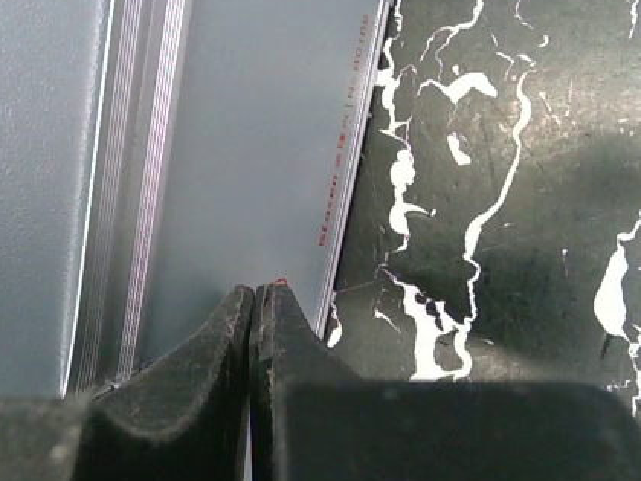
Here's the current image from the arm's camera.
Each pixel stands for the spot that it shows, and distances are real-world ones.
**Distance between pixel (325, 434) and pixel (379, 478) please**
4 millimetres.

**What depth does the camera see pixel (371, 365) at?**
218 millimetres.

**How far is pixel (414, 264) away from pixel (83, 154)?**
136 millimetres.

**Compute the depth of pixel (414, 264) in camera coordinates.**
207 millimetres.

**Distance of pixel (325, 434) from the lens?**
33 millimetres.

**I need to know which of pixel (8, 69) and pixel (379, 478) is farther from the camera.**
Pixel (8, 69).

